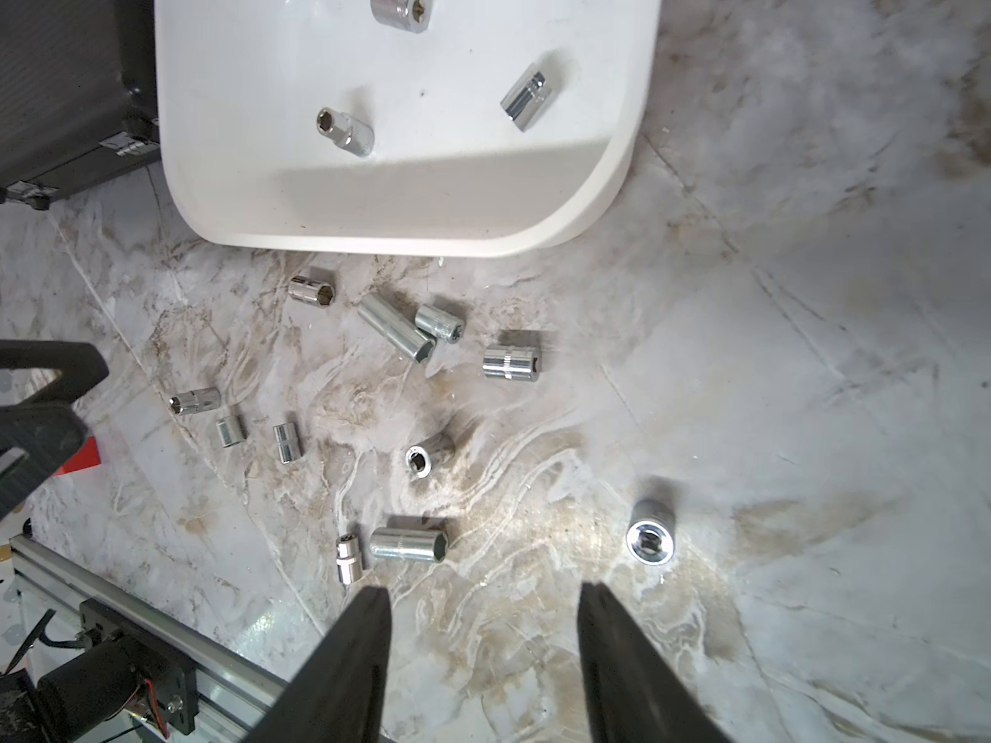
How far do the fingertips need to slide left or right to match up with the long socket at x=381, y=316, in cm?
6.1cm left.
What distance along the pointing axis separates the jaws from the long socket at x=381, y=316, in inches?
Around 6.3in to go.
